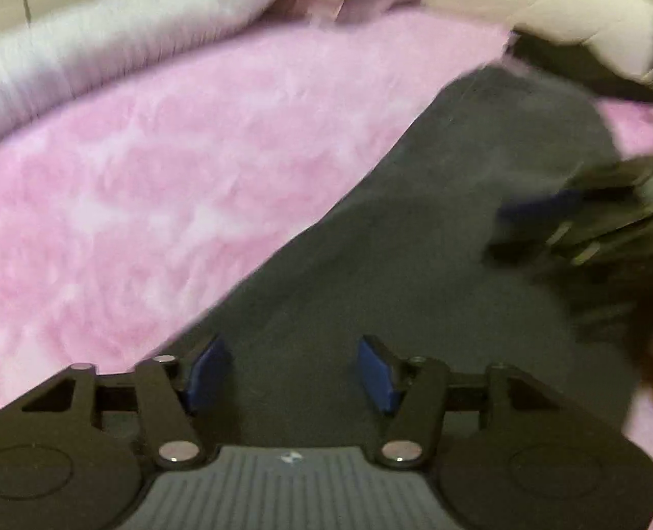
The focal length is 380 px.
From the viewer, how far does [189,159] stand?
0.33m

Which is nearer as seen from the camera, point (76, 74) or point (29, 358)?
point (29, 358)

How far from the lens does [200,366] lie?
102 millimetres

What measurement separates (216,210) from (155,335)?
0.382ft

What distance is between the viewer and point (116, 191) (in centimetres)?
29.5

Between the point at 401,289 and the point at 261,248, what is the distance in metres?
0.11

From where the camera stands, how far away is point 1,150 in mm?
350

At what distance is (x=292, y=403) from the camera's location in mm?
141

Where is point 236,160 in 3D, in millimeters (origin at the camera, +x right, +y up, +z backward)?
(-81, 95, -331)

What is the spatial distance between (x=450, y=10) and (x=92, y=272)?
1132mm

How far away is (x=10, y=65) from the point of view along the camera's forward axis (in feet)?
1.14

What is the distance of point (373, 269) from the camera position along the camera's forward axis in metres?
0.19

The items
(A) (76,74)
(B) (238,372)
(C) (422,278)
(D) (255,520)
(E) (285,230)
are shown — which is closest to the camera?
(D) (255,520)

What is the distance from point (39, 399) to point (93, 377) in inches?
0.63

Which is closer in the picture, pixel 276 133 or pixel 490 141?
pixel 490 141

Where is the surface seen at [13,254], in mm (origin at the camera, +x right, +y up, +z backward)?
(-256, 7, -236)

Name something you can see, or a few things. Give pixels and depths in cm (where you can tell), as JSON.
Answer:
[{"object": "pink blanket", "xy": [120, 190], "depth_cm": 29.5}, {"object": "dark grey jeans", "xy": [400, 252]}]

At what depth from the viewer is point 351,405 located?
0.14 meters
